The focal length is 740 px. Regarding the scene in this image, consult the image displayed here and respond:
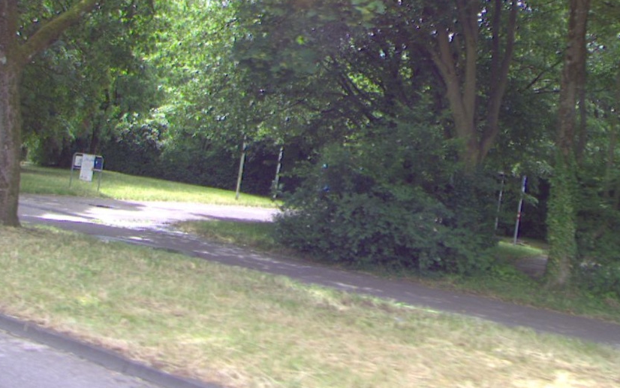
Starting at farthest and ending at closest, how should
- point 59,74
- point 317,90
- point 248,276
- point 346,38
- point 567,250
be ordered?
point 59,74 → point 317,90 → point 346,38 → point 567,250 → point 248,276

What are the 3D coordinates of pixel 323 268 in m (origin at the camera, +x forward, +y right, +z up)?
(13.51, 0.23, -1.30)

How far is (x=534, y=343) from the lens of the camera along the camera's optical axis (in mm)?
8358

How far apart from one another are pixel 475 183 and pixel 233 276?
270 inches

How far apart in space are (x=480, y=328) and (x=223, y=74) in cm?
1254

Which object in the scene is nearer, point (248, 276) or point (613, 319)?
point (248, 276)

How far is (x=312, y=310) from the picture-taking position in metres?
8.50

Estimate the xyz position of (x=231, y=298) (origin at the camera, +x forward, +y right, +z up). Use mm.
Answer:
(8428, -900, -1144)

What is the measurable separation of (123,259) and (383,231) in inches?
223

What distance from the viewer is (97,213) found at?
713 inches

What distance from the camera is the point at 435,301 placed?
11584 mm

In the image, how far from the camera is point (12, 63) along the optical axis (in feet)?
34.9

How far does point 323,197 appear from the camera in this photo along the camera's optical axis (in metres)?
16.5

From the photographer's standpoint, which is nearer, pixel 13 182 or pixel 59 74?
pixel 13 182

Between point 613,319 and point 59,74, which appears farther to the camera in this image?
point 59,74

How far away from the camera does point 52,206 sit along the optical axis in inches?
720

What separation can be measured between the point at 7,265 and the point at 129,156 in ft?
157

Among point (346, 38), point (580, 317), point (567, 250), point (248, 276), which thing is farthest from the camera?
point (346, 38)

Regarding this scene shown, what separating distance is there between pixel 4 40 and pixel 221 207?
18.8 metres

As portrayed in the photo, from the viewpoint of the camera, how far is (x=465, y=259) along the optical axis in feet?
46.9

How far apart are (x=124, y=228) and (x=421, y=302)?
7191mm

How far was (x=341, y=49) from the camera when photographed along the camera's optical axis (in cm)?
1707

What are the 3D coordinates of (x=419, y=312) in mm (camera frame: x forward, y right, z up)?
(9591, 1397, -1455)
